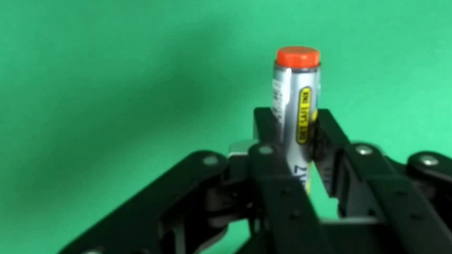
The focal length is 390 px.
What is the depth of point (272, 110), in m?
0.160
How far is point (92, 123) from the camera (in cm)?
26.8
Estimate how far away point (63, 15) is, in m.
0.254
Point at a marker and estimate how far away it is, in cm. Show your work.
Location: (299, 83)
Endpoints: (276, 119), (314, 119)
Apparent size = 314 - 276 = 38 px
Physical size ≈ 1.6 cm
Depth = focal length * physical size / apparent size = 390 * 1.6 / 38 = 16.4 cm
